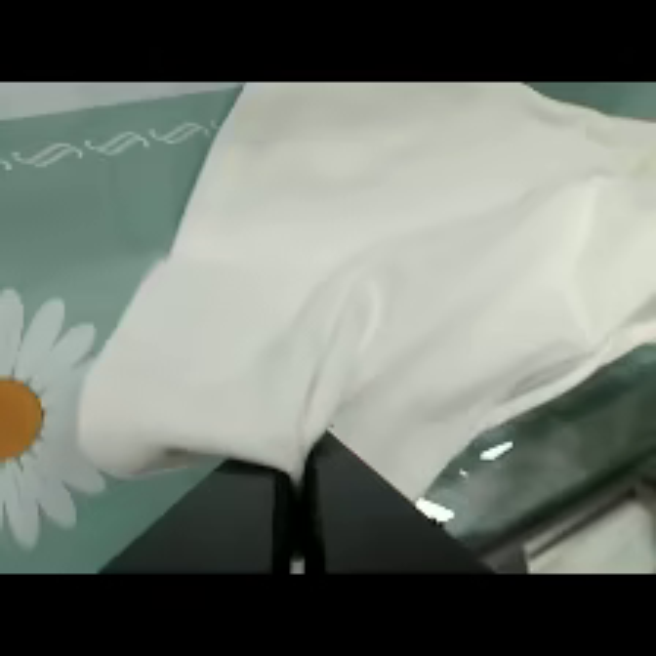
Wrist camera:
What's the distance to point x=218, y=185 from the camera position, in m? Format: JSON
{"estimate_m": 0.374}
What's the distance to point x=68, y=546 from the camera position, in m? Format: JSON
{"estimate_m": 0.348}
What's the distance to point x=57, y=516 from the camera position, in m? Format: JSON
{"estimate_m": 0.345}
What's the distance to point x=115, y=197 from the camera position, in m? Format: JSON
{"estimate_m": 0.355}
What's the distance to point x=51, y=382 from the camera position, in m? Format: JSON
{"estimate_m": 0.342}
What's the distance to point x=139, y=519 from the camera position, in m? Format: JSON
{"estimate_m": 0.366}
